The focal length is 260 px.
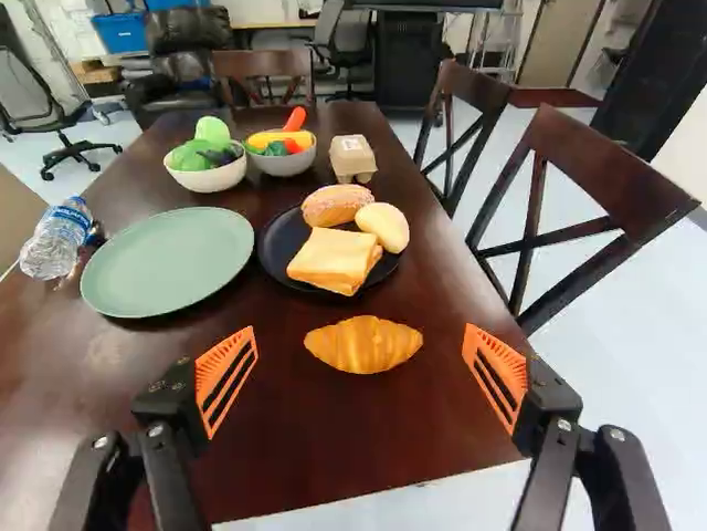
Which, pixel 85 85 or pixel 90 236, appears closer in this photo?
pixel 90 236

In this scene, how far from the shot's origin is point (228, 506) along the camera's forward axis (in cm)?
23.2

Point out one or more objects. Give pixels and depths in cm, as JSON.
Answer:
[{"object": "pale round roll", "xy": [387, 226], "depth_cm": 42.8}, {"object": "golden croissant", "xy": [365, 344], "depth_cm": 29.7}, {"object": "long bun", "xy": [335, 204], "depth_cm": 46.7}, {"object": "black plate", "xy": [268, 257], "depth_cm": 43.4}, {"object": "small cardboard carton", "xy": [354, 159], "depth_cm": 57.7}, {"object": "sandwich", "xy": [330, 259], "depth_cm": 37.9}]

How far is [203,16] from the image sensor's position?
6.559 feet

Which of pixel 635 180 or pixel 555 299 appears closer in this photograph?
pixel 635 180

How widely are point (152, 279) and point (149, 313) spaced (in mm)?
77

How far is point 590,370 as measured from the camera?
1.073 m

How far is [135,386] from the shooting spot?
0.301 meters

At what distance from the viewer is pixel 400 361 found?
1.024 feet

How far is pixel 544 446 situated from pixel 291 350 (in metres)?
0.289

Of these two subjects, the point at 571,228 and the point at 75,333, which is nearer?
the point at 75,333

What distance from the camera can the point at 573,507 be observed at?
2.546 feet

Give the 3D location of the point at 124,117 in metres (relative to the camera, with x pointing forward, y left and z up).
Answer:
(2.991, 2.813, 1.849)

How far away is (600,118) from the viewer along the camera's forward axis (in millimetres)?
2442

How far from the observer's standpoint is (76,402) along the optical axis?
286 millimetres

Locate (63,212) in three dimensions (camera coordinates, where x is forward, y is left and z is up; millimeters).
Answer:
(430, 512, 107)

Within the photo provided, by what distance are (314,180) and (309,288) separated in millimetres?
343

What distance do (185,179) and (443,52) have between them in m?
3.239
